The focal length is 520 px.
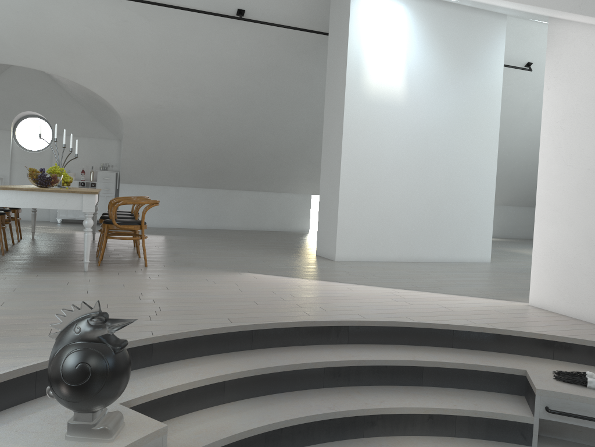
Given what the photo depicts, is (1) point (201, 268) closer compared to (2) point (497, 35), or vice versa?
(1) point (201, 268)

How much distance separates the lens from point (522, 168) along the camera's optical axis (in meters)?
13.0

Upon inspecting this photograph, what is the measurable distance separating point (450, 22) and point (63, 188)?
577cm

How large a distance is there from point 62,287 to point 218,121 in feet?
19.8

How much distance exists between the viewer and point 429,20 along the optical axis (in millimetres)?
7461

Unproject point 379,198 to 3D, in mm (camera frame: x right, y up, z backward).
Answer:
(1158, 131, -7303)

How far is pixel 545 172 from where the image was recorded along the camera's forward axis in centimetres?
459

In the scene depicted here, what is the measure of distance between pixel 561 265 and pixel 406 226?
317 cm

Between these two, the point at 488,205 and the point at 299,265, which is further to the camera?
the point at 488,205

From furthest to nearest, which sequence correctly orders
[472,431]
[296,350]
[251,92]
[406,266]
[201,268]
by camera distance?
[251,92] > [406,266] > [201,268] > [296,350] > [472,431]

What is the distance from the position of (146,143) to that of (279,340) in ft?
24.2

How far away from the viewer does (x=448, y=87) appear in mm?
7628

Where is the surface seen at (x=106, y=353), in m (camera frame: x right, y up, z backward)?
(-0.78, -0.59, -2.10)

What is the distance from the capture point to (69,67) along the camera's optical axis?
8255mm

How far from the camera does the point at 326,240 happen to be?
24.4ft

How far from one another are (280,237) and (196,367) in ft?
24.6

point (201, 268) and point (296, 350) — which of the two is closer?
point (296, 350)

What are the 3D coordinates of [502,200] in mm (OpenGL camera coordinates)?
(5663, 207, -14200)

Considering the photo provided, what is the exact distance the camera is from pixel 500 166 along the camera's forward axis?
1275 centimetres

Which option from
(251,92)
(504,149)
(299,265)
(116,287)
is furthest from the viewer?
(504,149)

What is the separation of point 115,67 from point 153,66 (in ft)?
1.96

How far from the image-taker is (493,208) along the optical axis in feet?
26.3

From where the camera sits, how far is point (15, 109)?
34.2 feet
